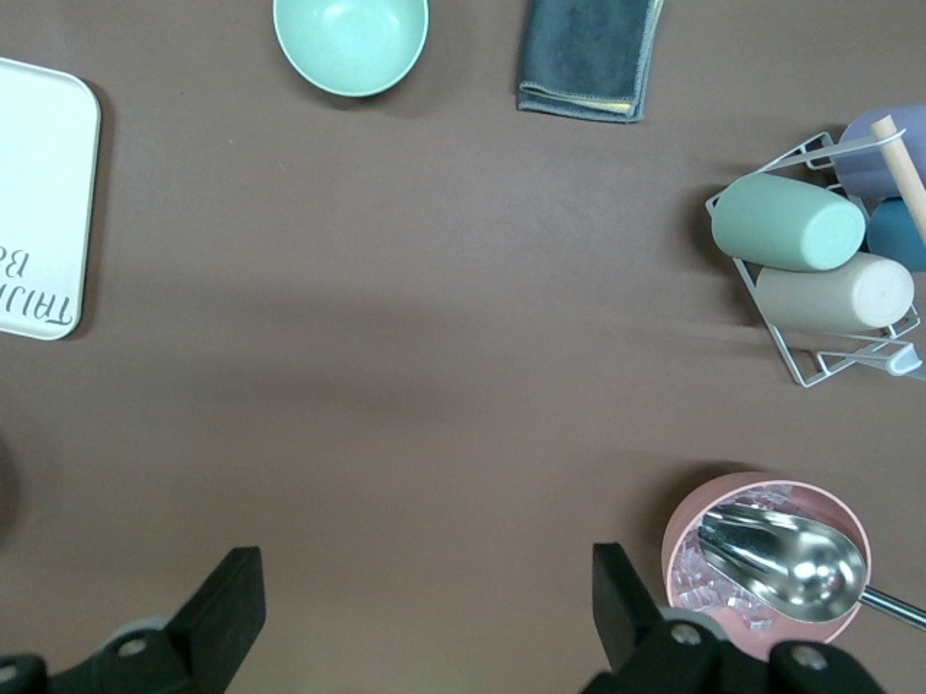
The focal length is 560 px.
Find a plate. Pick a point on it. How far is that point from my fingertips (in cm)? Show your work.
Where the fingertips would meet: at (429, 553), depth ≈ 16.4 cm
Plate: at (49, 112), depth ≈ 54.4 cm
Forward = object depth − fingertip depth = 54.4 − 16.4 = 38.0 cm
Right of the fingertips ≈ -39.8 cm
Down from the fingertips ≈ -29.3 cm
Distance = √(forward² + right² + down²) = √(38.0² + (-39.8)² + (-29.3)²) = 62.3 cm
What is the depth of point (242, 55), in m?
0.538
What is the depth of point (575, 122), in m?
0.548
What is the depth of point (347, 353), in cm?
59.0
